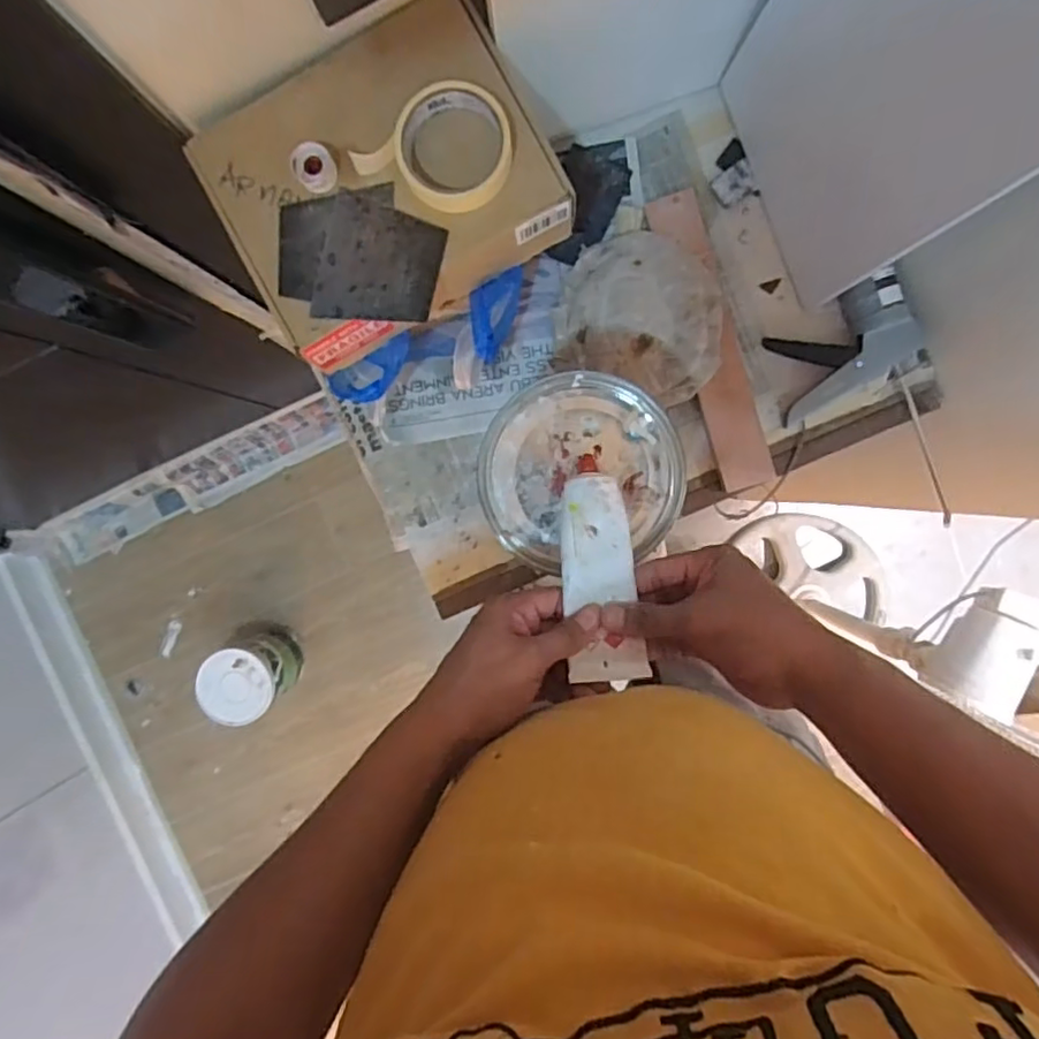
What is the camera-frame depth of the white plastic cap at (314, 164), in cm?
55.5
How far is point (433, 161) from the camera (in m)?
0.539
